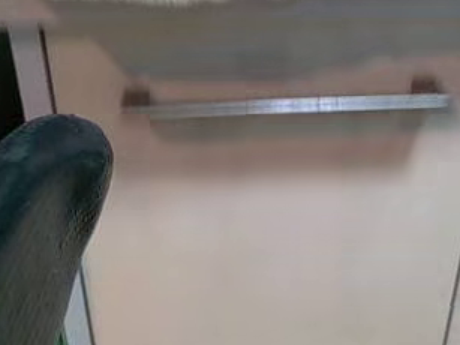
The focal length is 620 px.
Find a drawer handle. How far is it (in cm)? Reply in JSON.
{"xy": [427, 96], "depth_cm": 39.8}
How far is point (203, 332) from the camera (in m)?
0.494
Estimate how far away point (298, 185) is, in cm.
43.4
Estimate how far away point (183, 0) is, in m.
0.301
